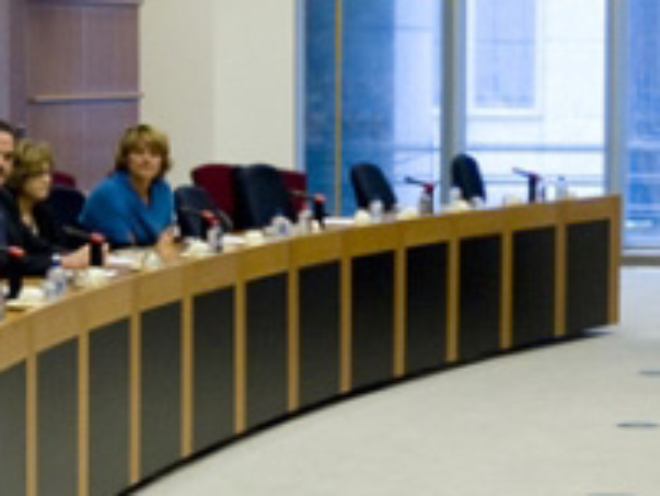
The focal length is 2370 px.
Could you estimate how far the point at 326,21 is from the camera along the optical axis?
16073mm

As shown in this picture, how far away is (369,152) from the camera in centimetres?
1621

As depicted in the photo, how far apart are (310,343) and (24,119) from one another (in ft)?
11.0

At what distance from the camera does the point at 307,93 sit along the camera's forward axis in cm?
1607

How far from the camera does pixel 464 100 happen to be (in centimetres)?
1624

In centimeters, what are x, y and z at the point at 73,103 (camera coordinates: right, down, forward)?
(-145, -82, 1337)

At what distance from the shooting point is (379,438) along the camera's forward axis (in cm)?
950

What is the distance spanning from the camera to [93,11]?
1363 cm

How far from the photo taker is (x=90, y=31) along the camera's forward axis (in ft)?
44.6

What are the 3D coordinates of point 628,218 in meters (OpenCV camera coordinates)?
(2.07, -0.20, 16.49)

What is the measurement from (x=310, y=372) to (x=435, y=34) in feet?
21.1

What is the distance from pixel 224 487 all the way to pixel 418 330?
113 inches

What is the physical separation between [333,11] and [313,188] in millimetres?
1217

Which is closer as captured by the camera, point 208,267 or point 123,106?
point 208,267

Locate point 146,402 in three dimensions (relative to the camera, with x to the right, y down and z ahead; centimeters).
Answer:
(-64, 54, 830)

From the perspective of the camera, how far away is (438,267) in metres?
11.3

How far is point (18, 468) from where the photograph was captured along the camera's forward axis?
692cm

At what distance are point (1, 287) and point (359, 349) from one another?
3.57 meters

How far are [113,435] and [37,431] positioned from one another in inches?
33.1
